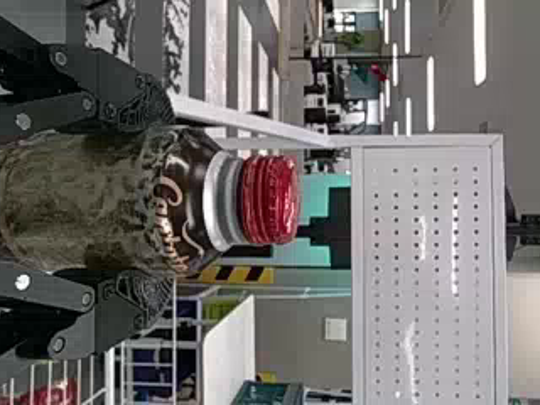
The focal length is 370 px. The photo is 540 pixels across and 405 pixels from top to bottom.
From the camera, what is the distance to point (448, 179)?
44.3 centimetres

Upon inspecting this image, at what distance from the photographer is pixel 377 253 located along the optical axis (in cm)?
46.1

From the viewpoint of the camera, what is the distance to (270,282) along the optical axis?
2.179m

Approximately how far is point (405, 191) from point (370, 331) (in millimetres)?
187

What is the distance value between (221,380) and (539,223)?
1.246 m

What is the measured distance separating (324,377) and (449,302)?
188.3cm

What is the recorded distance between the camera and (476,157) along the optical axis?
43.6cm

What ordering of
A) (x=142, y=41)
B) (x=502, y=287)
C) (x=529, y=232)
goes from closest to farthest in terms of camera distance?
(x=502, y=287) → (x=529, y=232) → (x=142, y=41)

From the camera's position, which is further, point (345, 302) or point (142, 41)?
point (142, 41)

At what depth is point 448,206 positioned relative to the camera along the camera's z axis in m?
0.443

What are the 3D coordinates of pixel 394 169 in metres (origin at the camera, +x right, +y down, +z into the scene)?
(0.160, -0.042, 0.458)

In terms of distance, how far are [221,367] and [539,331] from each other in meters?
1.717

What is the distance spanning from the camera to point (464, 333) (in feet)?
1.444

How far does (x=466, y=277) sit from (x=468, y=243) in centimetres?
4.3

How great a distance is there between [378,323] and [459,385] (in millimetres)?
128

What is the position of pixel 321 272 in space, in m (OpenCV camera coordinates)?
(0.308, 0.416, 2.155)

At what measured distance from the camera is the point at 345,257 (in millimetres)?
1454

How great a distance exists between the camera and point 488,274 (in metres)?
0.431

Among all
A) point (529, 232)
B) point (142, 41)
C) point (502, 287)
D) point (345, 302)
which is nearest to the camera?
point (502, 287)

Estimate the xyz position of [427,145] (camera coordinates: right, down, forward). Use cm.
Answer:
(20.1, -7.2, 44.9)

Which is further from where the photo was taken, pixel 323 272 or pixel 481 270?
pixel 323 272

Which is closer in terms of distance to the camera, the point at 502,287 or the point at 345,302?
the point at 502,287

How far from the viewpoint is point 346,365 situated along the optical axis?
2071 millimetres
